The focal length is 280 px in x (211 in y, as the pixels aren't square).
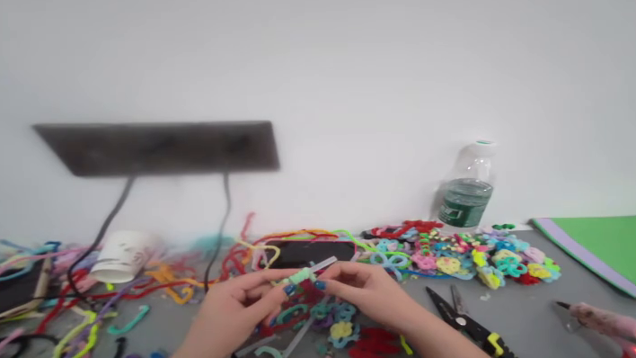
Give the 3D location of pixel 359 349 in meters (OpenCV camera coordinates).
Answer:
(0.044, 0.243, 0.269)

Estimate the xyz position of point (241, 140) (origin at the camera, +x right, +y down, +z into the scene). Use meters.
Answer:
(-0.090, -0.059, 0.361)

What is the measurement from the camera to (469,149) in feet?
1.221

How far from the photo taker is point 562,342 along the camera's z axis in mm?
260

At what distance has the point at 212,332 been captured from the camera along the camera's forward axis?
229mm

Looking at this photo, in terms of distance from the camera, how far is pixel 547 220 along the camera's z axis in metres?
0.463

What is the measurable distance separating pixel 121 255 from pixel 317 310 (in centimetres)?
29.4

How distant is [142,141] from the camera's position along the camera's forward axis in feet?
1.129

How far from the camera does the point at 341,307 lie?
320 millimetres

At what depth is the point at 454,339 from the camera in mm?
223

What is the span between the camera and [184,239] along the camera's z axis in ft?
1.504

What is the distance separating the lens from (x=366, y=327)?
29.0 centimetres

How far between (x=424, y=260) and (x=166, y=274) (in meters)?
0.358

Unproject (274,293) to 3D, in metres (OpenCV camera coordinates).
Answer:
(-0.042, 0.146, 0.257)
